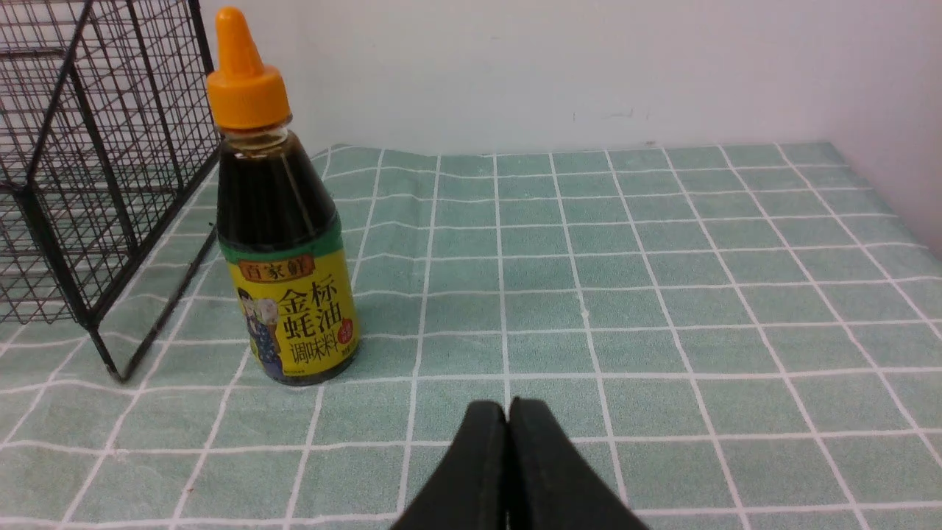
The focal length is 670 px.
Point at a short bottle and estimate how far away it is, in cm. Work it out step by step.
Pixel: (283, 243)
Edge pixels: (217, 212), (321, 180)
Size in the image = sqrt((321 - 217)**2 + (212 - 180)**2) = 109 px
Actual size ~ 4.8 cm
Distance from the camera = focal length * actual size / size in the image = 670 * 4.8 / 109 = 29.5 cm
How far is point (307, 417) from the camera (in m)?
0.339
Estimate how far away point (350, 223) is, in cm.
50.0
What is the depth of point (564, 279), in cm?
43.3
